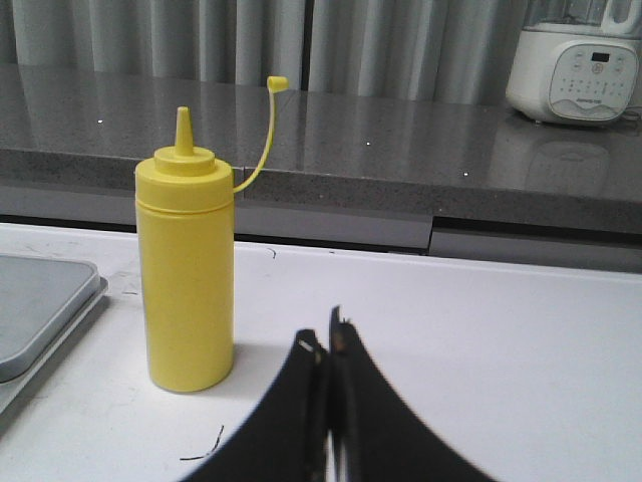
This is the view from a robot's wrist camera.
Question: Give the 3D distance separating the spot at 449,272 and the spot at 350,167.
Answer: The spot at 449,272 and the spot at 350,167 sit about 17.3 cm from each other.

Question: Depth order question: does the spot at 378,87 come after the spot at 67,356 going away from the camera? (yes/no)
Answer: yes

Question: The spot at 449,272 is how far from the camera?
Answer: The camera is separated from the spot at 449,272 by 56.8 cm.

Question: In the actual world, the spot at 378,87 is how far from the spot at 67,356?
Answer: As the crow flies, the spot at 378,87 to the spot at 67,356 is 93.0 cm.

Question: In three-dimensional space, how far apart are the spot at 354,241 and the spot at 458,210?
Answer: The distance of the spot at 354,241 from the spot at 458,210 is about 12.8 cm.

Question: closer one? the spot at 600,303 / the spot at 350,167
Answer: Between the spot at 350,167 and the spot at 600,303, the nearer to the camera turns out to be the spot at 600,303.

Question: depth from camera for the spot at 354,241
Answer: Seen from the camera, the spot at 354,241 lies at a depth of 60.7 cm.

